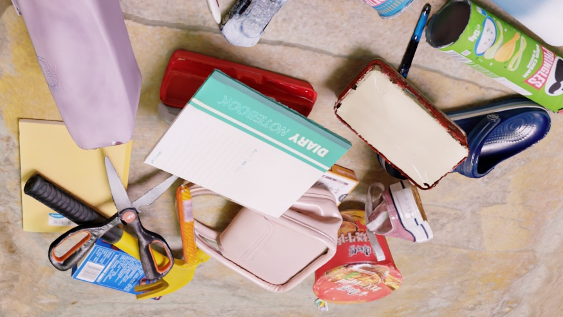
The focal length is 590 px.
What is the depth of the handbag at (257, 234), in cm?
87.8
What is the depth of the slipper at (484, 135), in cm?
84.3
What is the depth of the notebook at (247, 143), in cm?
71.2
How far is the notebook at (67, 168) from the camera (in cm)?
82.8
